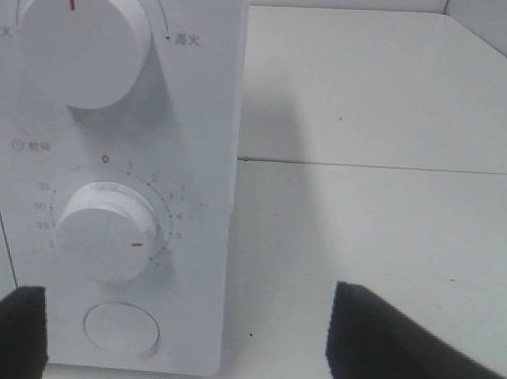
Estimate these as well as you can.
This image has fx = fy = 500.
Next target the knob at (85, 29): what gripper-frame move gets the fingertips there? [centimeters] left 2.9 cm, up 6.4 cm, forward 5.1 cm
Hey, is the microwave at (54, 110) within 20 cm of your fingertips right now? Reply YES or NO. YES
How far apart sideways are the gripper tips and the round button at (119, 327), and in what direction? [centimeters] left 3.1 cm
